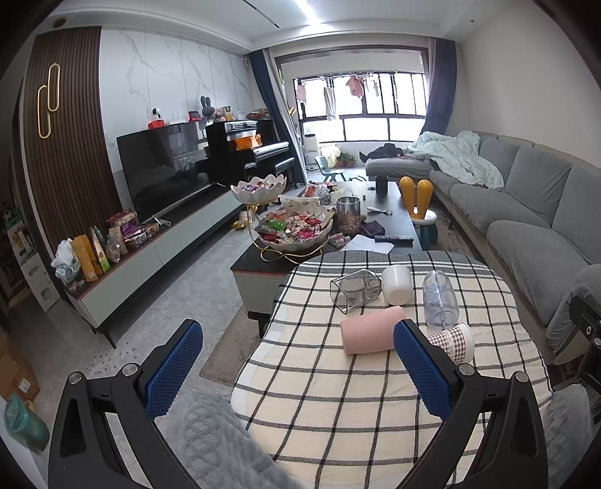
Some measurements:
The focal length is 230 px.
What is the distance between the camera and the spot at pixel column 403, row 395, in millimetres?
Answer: It's 273 millimetres away.
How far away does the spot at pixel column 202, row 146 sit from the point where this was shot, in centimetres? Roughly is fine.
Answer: Roughly 204 centimetres from the viewpoint.
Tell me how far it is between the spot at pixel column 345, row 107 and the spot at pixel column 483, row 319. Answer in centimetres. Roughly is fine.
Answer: That's roughly 463 centimetres.
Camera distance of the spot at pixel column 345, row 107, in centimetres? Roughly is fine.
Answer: 380 centimetres.
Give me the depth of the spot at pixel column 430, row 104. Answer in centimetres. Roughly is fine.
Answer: 229 centimetres.
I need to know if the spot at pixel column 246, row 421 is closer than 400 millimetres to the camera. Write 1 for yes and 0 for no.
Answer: 1
